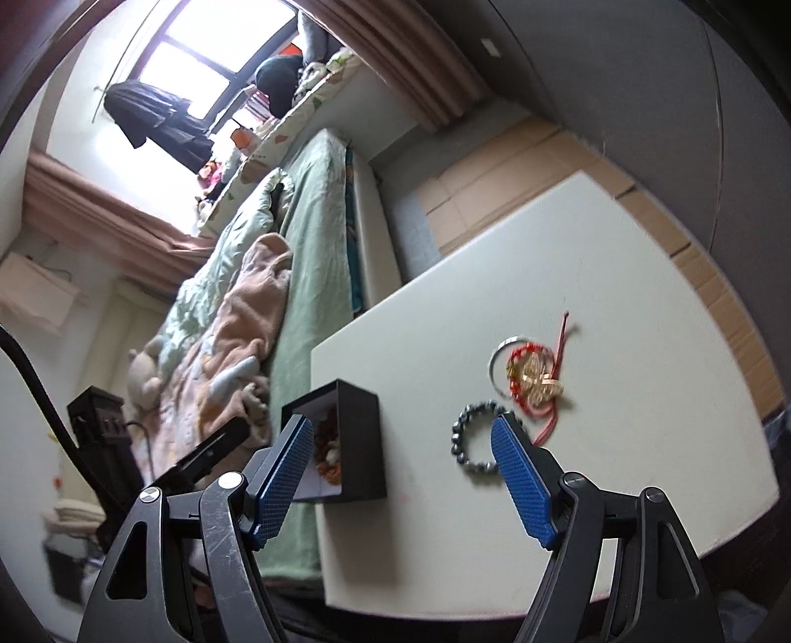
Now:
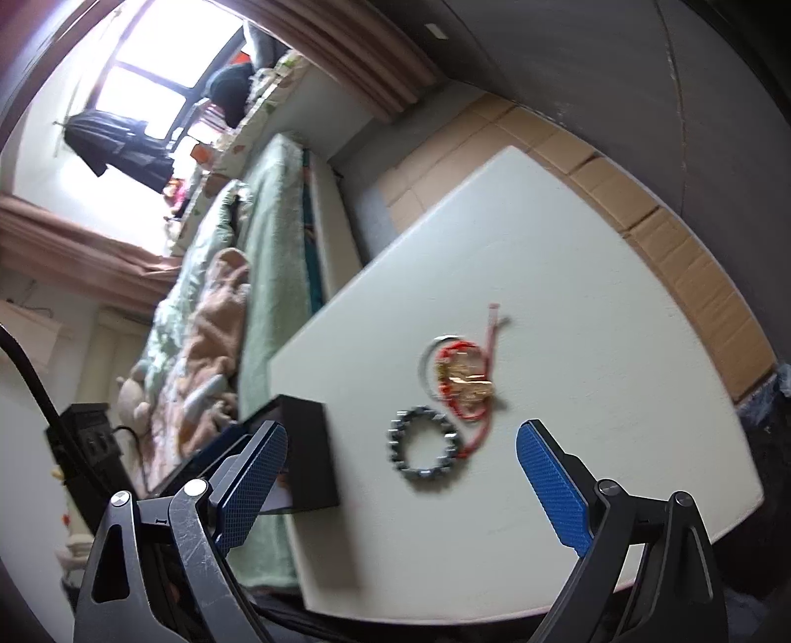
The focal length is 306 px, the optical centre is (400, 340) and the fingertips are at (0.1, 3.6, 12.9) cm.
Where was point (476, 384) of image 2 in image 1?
[545, 384]
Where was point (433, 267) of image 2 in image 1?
[503, 274]
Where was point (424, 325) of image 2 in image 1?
[493, 326]
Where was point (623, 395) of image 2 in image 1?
[672, 402]
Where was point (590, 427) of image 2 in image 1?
[643, 428]
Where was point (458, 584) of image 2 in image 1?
[508, 577]
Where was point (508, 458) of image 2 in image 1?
[570, 454]
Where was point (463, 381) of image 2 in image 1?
[533, 380]
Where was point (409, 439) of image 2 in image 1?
[473, 433]
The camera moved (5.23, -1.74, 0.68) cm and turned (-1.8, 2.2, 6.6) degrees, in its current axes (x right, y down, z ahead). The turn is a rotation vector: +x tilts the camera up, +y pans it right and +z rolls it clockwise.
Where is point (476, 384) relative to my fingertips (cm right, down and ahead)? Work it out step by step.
In image 1: (545, 384)
Lens distortion: too large to triangulate
Depth ≈ 21.4 cm
Right of the camera ≈ 5.5 cm
Down from the camera ≈ 3.2 cm
From the fingertips = (right, down, depth) − fingertips = (5.5, 3.2, 21.4) − (0.1, 3.6, 12.9) = (5.4, -0.4, 8.5) cm
Is that point where the fingertips would close? no
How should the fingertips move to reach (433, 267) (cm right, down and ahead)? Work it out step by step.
In image 1: (503, 274)
Lens distortion: too large to triangulate
Depth ≈ 27.7 cm
Right of the camera ≈ 3.1 cm
Down from the camera ≈ -6.8 cm
From the fingertips = (right, down, depth) − fingertips = (3.1, -6.8, 27.7) − (0.1, 3.6, 12.9) = (3.0, -10.4, 14.8) cm
Is that point where the fingertips would close? no
